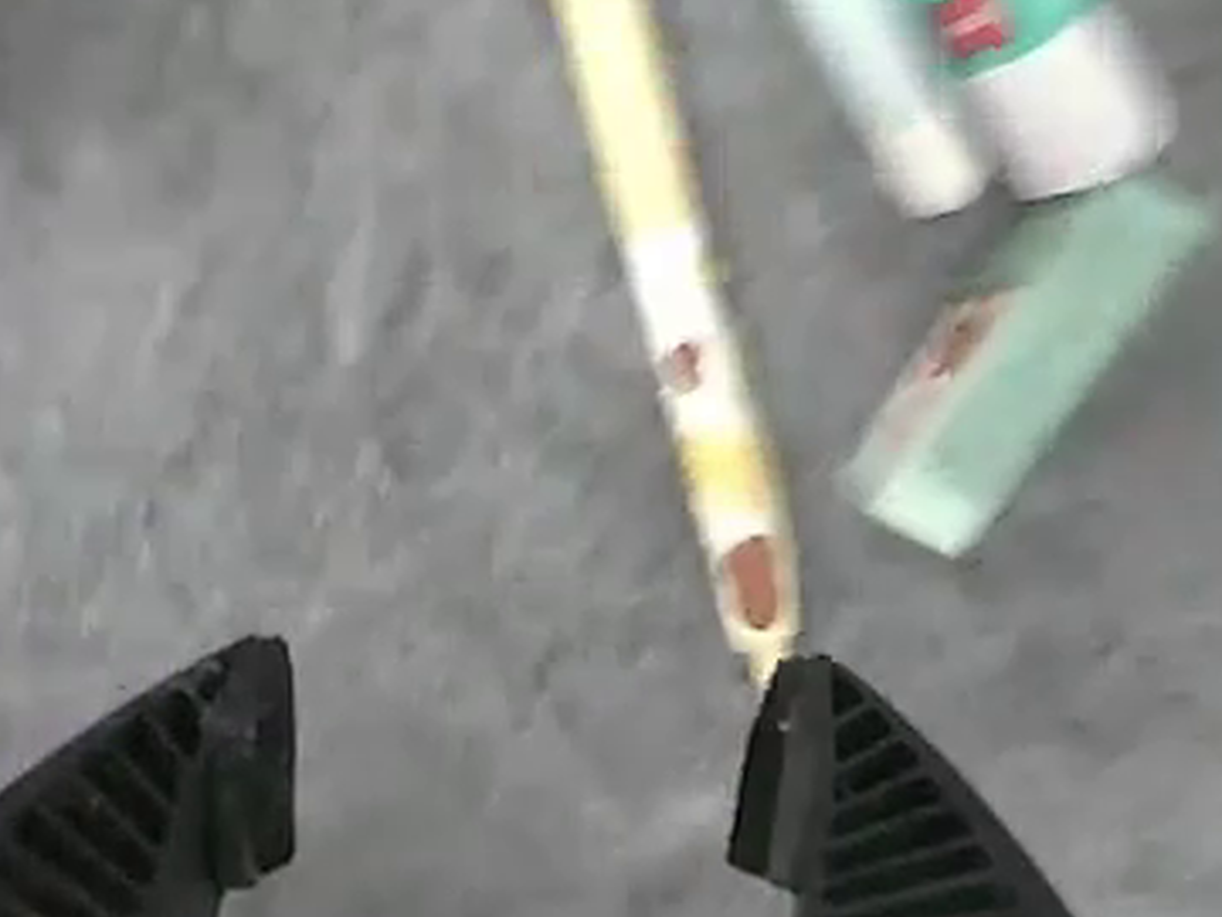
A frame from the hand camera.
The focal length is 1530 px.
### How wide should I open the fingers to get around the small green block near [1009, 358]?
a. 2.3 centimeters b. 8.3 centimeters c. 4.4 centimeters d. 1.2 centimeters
a

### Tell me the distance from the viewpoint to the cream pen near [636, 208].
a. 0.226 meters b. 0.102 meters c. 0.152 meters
a

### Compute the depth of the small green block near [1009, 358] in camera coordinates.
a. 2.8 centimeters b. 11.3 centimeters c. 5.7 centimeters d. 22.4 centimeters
d

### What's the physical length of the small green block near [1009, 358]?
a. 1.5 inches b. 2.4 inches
b

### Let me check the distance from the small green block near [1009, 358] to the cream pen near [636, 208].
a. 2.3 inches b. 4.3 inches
a

